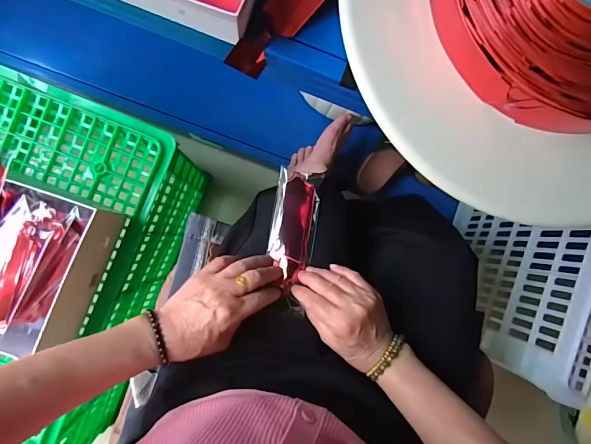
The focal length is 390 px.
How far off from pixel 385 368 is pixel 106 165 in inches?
18.75

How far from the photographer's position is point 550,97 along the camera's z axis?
31.3cm

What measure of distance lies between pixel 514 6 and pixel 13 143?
0.643m

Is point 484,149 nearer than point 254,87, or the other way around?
point 484,149

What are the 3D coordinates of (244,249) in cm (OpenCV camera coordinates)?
(-6.7, 3.6, 50.3)

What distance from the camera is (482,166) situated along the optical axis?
0.348m

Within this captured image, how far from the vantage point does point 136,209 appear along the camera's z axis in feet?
1.878

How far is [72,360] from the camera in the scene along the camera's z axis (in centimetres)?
31.9

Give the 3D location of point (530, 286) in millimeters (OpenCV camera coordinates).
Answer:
(374, 102, 613)

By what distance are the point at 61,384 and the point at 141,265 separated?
1.309ft

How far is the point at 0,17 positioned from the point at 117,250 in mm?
645

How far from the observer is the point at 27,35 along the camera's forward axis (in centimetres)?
83.5

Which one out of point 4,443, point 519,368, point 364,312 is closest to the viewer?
point 4,443

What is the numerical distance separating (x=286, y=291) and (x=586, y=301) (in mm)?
394

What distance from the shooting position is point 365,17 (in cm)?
34.1

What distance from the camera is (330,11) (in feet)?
1.170

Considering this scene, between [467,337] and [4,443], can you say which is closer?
[4,443]

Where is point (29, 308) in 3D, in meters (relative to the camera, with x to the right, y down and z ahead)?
(-0.349, 0.113, 0.506)

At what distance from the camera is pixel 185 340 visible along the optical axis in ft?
1.224

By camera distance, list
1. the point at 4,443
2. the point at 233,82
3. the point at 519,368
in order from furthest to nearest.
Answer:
the point at 233,82, the point at 519,368, the point at 4,443

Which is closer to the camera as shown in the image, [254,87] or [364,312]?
[364,312]

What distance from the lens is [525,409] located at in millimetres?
1030

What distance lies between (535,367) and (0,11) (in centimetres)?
118.7
